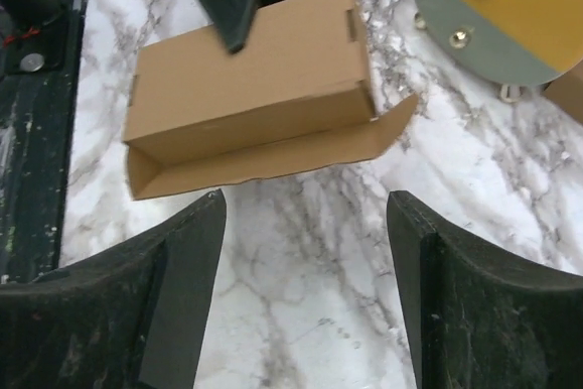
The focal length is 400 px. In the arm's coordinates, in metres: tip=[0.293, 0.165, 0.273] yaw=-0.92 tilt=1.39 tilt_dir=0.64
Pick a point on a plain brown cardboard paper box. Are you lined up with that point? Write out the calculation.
Plain brown cardboard paper box: at (283, 107)
Spot straight below the gripper: (308, 302)
Offset right in the picture ≈ -0.016 m
Offset up in the picture ≈ 0.093 m
Picture right, in the arm's axes = (cos(yaw), sin(yaw)) = (cos(-0.92), sin(-0.92)) = (0.606, -0.796)
Picture up, in the arm's axes = (-sin(yaw), cos(yaw)) = (0.796, 0.606)
Move = offset right · picture right + offset up · picture up = -0.016 · (0.606, -0.796) + 0.093 · (0.796, 0.606) = (0.064, 0.069) m
Goal = tip + move = (0.293, 0.165) + (0.064, 0.069) = (0.357, 0.234) m
Length of the move = √(0.064² + 0.069²) = 0.094 m
Lined up (within 0.02 m)? 0.094 ≥ 0.02, so no
